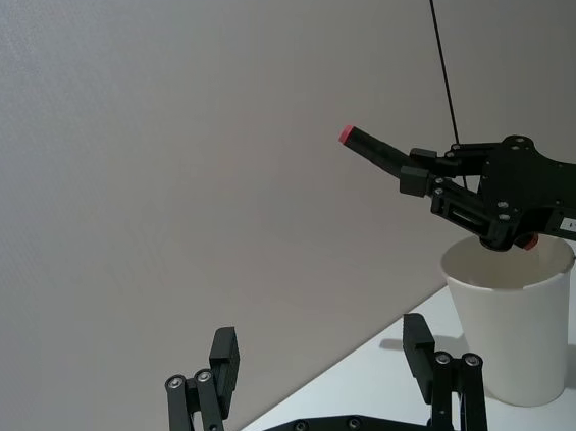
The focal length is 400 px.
Between the surface at [266, 328] and the surface at [100, 243], the nearer to the camera turns out to be the surface at [100, 243].
Of the pair the surface at [503, 273] and the surface at [552, 93], the one farther out is the surface at [552, 93].
The surface at [345, 45] sits 14.7 inches from the camera.
The range from the camera to the surface at [275, 326] is 14.4 inches.
From the viewpoint of this photo, the surface at [439, 82] is 17.1 inches away.
The distance of the surface at [345, 45] from the surface at [552, 93] is about 13.9 inches.
